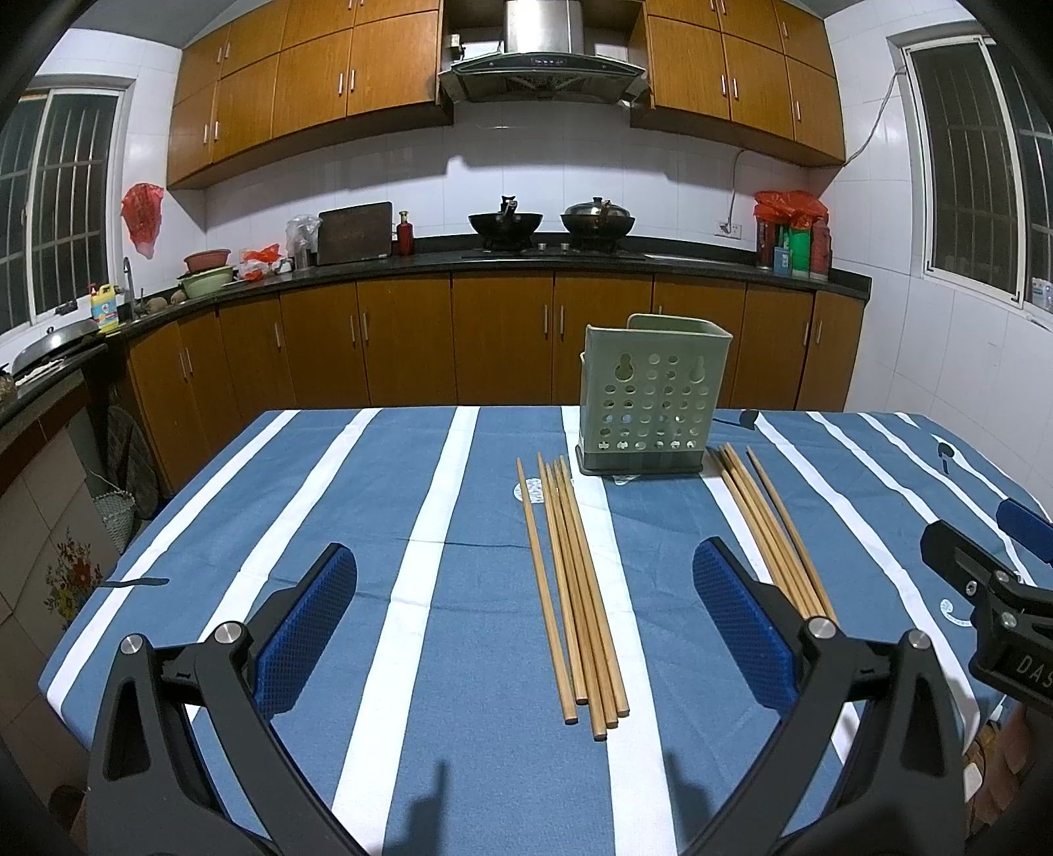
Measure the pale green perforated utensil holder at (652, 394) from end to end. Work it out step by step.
True size ≈ 15.8 cm
Endpoints: (650, 474), (658, 315)
Size in pixels = √((658 - 650)² + (474 - 315)²) = 159 px
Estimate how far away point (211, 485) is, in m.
0.344
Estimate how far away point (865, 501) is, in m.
0.318
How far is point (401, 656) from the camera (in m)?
0.205
